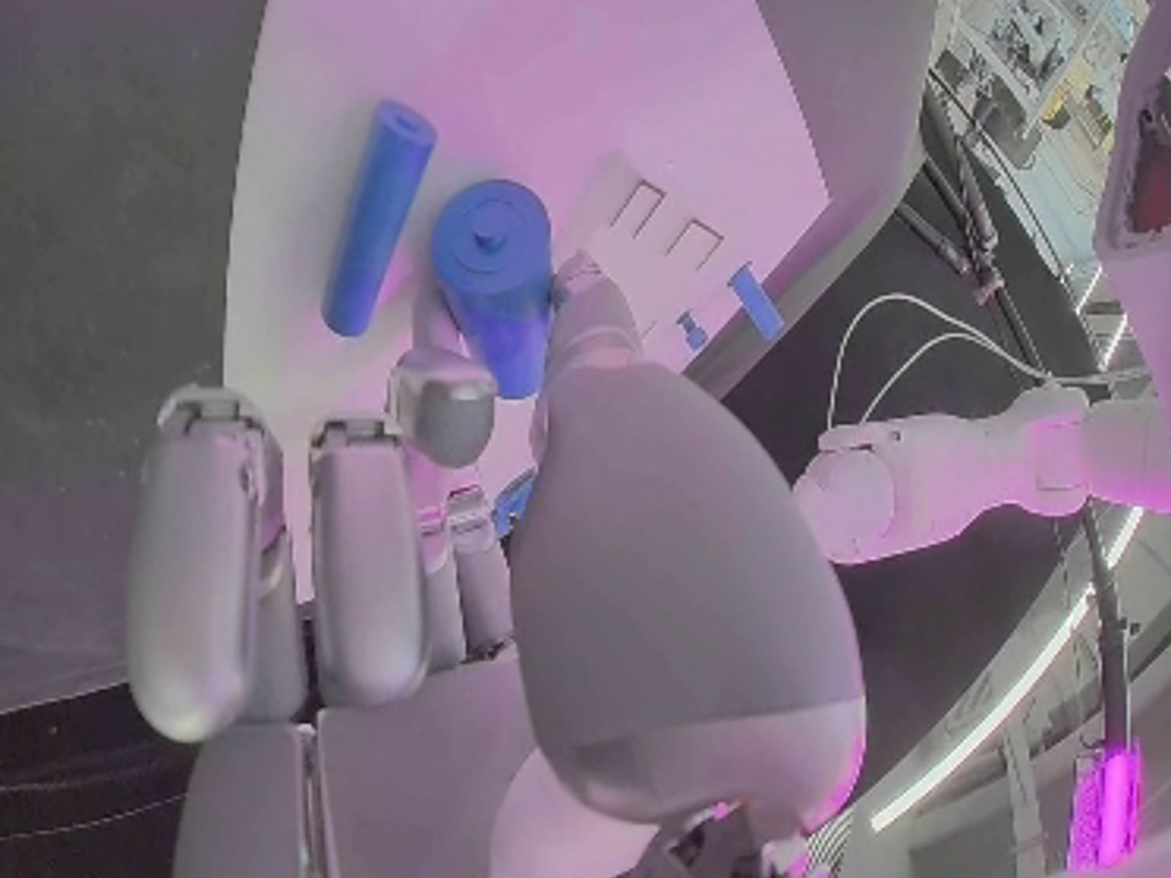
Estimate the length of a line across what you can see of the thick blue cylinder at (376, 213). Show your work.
Real size ≈ 4.9 cm
Endpoints: (336, 333), (410, 112)
Size in the image = √((410 − 336)² + (333 − 112)²) = 233 px
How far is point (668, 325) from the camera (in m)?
0.271
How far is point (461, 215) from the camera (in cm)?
11.1
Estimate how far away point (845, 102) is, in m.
0.193
